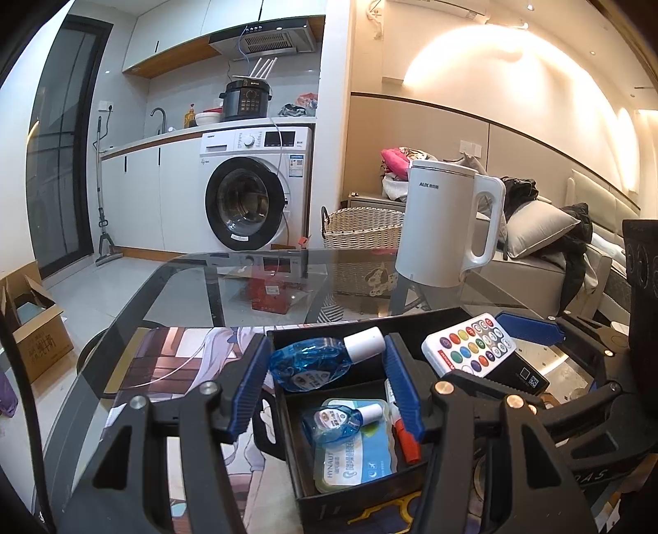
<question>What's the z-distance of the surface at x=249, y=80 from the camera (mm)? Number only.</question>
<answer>1054</answer>
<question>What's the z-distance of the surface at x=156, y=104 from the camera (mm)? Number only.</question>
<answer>1518</answer>
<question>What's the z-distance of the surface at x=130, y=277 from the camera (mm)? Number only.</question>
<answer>1309</answer>
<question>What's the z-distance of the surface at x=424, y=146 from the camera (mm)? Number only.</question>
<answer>1485</answer>
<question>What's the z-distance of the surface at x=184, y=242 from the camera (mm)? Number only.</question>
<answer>1440</answer>
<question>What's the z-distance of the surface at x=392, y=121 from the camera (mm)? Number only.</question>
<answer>1458</answer>
